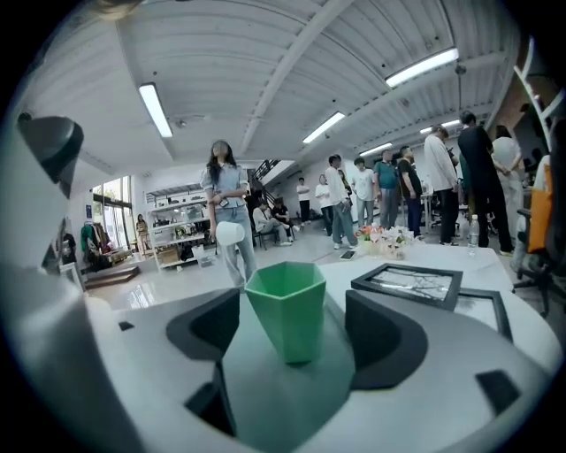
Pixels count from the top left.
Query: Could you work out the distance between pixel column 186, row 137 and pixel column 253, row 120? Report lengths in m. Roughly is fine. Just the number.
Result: 1.7
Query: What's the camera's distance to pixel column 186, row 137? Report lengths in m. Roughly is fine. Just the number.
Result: 2.5
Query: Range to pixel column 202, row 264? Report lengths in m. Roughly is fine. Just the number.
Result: 2.7
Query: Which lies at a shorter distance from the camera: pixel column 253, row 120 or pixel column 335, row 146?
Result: pixel column 253, row 120
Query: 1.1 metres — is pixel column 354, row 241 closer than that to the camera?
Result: no
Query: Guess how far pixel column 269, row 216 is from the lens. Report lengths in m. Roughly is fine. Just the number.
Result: 3.6
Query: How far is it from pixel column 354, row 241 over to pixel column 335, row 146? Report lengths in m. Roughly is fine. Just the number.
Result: 4.1
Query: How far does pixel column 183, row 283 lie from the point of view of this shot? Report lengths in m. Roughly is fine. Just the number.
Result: 1.9
